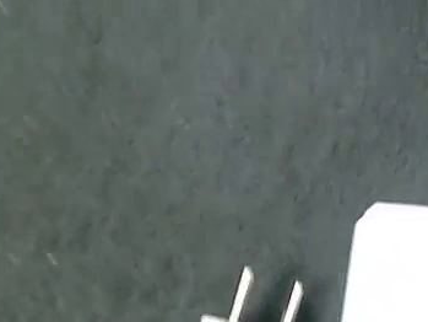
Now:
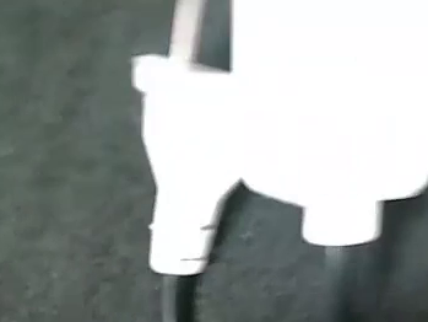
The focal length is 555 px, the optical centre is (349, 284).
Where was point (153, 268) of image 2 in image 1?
out of view
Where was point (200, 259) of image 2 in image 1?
out of view
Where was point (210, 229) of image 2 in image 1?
out of view
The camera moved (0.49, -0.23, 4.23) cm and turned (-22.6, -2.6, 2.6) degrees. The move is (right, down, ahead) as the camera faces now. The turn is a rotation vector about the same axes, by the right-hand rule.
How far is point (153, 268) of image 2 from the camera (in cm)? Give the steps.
Match in image 1: out of view, so can't triangulate
Depth by eye ≈ 11.3 cm
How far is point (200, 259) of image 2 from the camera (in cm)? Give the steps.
Match in image 1: out of view, so can't triangulate
Depth by eye ≈ 11.0 cm
